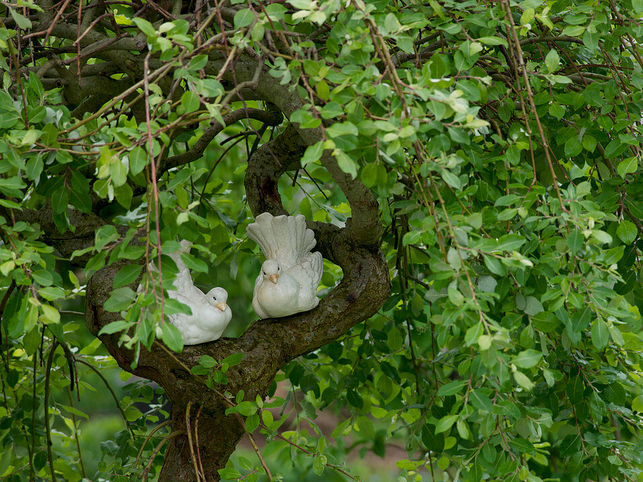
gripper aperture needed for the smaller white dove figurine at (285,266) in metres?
0.09 metres
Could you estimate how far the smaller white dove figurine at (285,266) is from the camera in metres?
1.51 metres
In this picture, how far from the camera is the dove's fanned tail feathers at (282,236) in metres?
1.51 metres
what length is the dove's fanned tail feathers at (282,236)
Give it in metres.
0.10 metres
